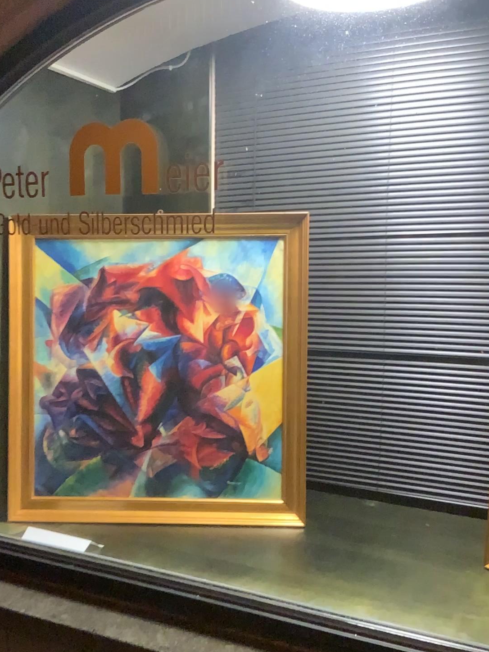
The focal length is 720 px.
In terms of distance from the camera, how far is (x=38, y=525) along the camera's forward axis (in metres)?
2.02

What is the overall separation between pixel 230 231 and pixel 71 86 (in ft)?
3.30

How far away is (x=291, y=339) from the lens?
156 centimetres

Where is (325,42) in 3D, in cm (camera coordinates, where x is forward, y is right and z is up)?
(211, 23, 82)

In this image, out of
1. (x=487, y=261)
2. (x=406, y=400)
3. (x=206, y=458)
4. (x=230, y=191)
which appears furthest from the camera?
(x=230, y=191)

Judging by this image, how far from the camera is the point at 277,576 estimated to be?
175cm

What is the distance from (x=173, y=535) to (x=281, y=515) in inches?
11.7

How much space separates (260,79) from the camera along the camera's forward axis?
7.59 feet

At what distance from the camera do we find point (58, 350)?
2140mm

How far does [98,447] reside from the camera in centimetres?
215

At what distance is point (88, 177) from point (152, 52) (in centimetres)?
56

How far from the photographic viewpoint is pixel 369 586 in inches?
67.3

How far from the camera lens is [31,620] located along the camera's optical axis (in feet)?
5.58

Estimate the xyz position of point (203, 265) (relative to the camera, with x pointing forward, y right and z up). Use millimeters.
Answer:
(1814, -103, 152)

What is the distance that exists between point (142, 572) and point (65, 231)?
934 mm

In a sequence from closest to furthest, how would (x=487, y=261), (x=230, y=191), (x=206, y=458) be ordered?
1. (x=487, y=261)
2. (x=206, y=458)
3. (x=230, y=191)

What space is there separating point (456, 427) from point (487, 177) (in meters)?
0.46

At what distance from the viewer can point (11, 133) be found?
2.13m

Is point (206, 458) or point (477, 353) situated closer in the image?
point (477, 353)

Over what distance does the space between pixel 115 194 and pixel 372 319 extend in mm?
1062

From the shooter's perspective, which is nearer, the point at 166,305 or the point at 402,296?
the point at 402,296

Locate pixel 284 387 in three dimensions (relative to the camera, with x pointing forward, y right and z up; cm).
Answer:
(160, 9, -13)
